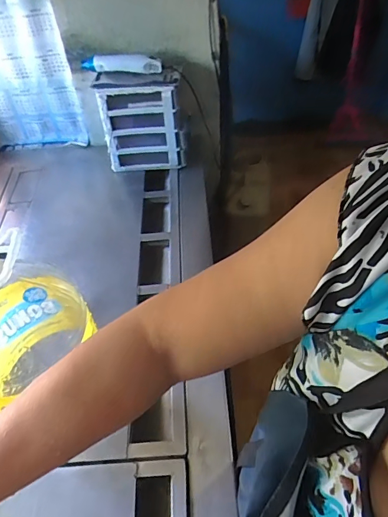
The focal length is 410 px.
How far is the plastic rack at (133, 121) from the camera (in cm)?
121.2
